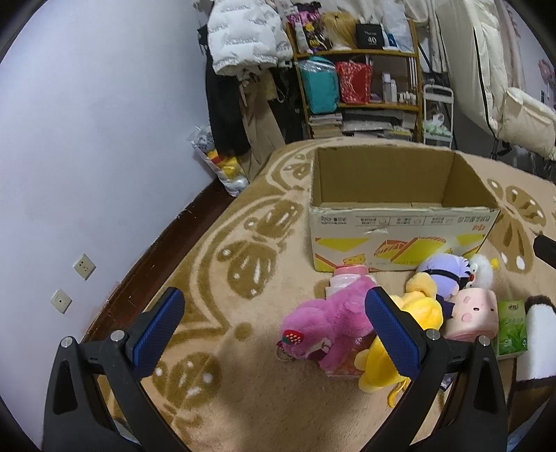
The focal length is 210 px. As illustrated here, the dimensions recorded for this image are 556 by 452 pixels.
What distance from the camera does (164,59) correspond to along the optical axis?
78.3cm

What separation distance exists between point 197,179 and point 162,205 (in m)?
0.29

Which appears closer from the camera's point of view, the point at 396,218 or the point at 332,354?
the point at 332,354

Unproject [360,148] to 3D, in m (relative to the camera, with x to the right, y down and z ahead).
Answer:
(0.124, -0.115, 0.281)

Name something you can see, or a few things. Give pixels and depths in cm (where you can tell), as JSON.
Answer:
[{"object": "wooden shelf", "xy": [382, 106], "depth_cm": 94.7}, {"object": "open cardboard box", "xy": [400, 240], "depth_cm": 20.7}, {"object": "lilac wall", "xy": [87, 139]}, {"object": "white fluffy sheep", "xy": [481, 271]}, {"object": "purple plush", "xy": [445, 268], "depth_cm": 17.7}, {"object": "pink plush bear", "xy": [327, 323], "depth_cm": 17.0}]

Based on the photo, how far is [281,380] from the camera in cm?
17.7

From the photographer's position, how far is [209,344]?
23.2 cm

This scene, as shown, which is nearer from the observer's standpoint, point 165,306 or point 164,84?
point 165,306

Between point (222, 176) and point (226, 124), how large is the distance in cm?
33.4

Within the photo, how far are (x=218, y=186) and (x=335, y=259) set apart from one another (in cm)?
125.4

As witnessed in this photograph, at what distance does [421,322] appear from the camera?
11.9cm

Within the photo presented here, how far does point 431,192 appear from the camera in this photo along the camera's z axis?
0.30m

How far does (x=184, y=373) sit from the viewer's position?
20.1 centimetres

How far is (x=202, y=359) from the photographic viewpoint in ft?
0.71

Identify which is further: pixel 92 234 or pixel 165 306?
pixel 92 234

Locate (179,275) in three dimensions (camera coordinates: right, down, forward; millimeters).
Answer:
(-162, 81, 330)

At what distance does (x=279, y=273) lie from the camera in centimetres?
28.5

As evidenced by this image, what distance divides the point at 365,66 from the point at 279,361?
1.25m
